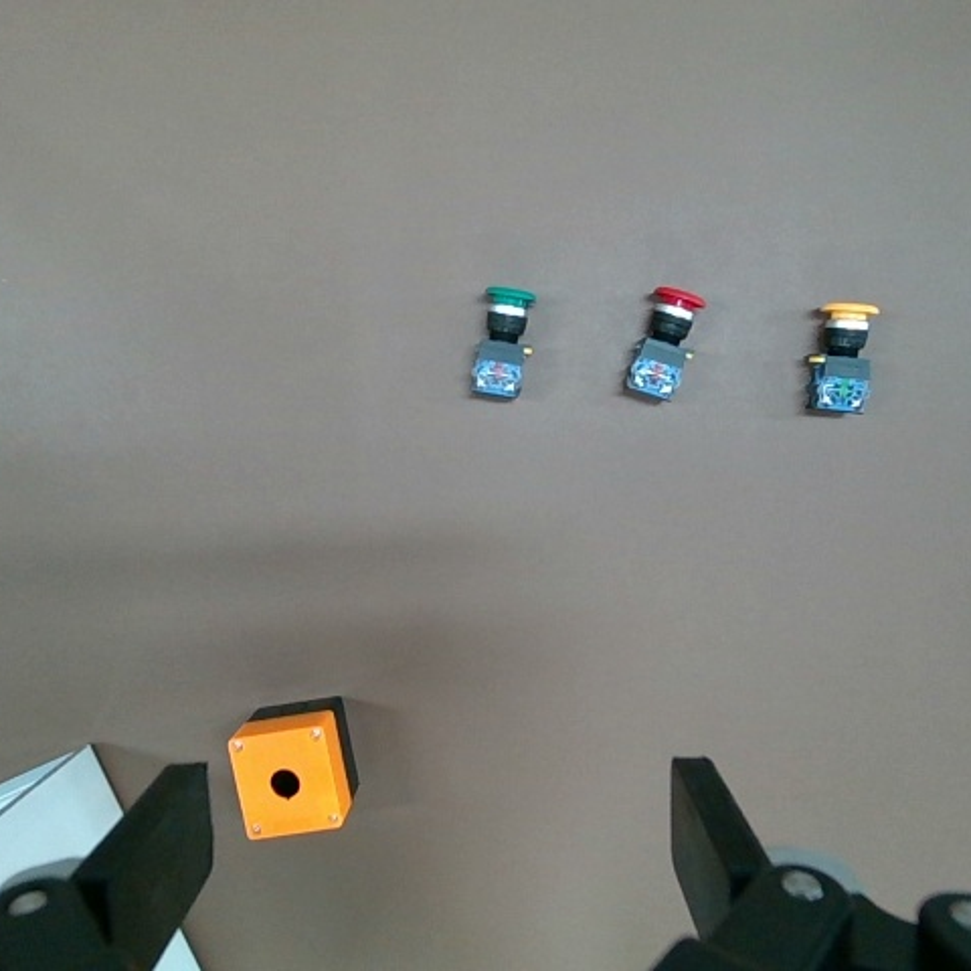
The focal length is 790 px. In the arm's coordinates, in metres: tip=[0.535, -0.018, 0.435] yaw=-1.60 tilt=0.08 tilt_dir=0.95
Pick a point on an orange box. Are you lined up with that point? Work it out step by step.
Orange box: at (292, 753)
Spot straight below the gripper: (508, 523)
Offset right in the image ~ -0.155 m
Offset up in the image ~ -0.158 m
Image right, in the arm's axes = (cos(yaw), sin(yaw)) = (cos(-1.60), sin(-1.60)) = (-0.029, -1.000)
Image up, in the arm's axes = (-sin(yaw), cos(yaw)) = (1.000, -0.029)
Move = offset right * image right + offset up * image up = -0.155 * (-0.029, -1.000) + (-0.158) * (1.000, -0.029) = (-0.154, 0.160) m
Goal = tip + move = (0.535, -0.018) + (-0.154, 0.160) = (0.381, 0.142) m
Distance to move = sqrt((-0.154)**2 + 0.160**2) = 0.222 m
Lined up (within 0.02 m)? 0.222 >= 0.02, so no
